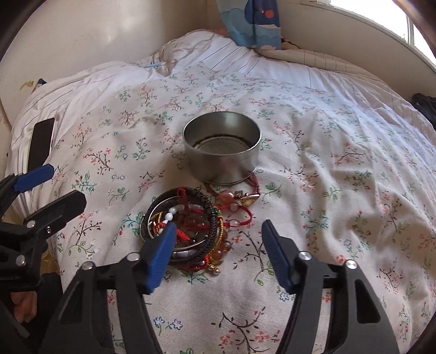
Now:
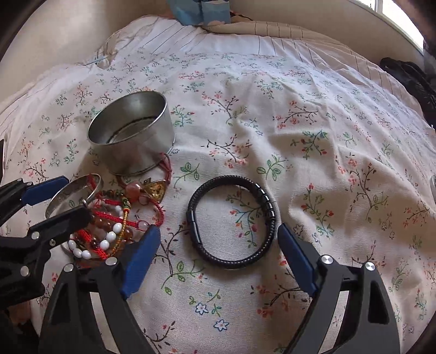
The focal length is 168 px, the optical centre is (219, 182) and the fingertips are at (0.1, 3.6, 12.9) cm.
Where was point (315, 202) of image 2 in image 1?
[361, 223]
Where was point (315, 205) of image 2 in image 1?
[361, 226]
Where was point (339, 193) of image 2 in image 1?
[377, 219]
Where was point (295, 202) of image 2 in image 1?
[348, 222]
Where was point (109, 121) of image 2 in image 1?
[194, 130]
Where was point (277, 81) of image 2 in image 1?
[333, 122]
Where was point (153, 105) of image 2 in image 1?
[241, 127]
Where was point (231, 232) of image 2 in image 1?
[303, 242]
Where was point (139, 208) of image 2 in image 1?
[229, 214]
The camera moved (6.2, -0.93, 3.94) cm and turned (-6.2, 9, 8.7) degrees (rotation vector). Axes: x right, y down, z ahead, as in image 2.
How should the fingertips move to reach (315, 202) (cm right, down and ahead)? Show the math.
Same point in image 1: (361, 223)
Lens distortion: too large to triangulate
Estimated depth ≈ 12.7 cm
Right of the camera ≈ 8.3 cm
Down from the camera ≈ 1.7 cm
From the fingertips = (right, down, depth) − fingertips = (8.3, 1.7, 12.7) − (0.1, 3.6, 12.9) = (8.2, -1.9, -0.2) cm
Is that point where the fingertips would close? no
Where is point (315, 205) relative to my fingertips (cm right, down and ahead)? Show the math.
Same point in image 1: (361, 226)
Lens distortion: too large to triangulate
Estimated depth ≈ 12.7 cm
Right of the camera ≈ 8.4 cm
Down from the camera ≈ 2.0 cm
From the fingertips = (right, down, depth) − fingertips = (8.4, 2.0, 12.7) − (0.1, 3.6, 12.9) = (8.3, -1.6, -0.2) cm
Is that point where the fingertips would close? no
